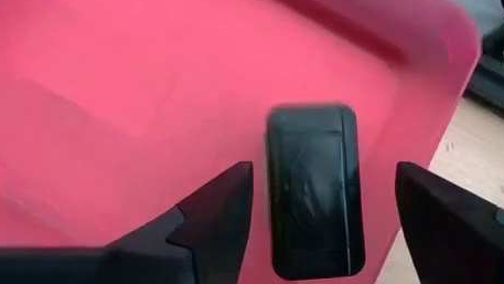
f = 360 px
Where along the depth axis is the pink tray, counting from the camera? Measure in cm.
Answer: 19.9cm.
Please, the length of the dark box? Measure in cm.
Answer: 5.4cm.
Quick check: how far is the pink tray at pixel (102, 102) from the dark box at pixel (312, 188)? Measure in cm.
Answer: 14.3cm.
To grasp the dark box, what opening width is needed? Measure in cm.
Answer: 2.9cm.
How far is the dark box from where the picture was taken? Measure in cm.
Answer: 11.5cm.
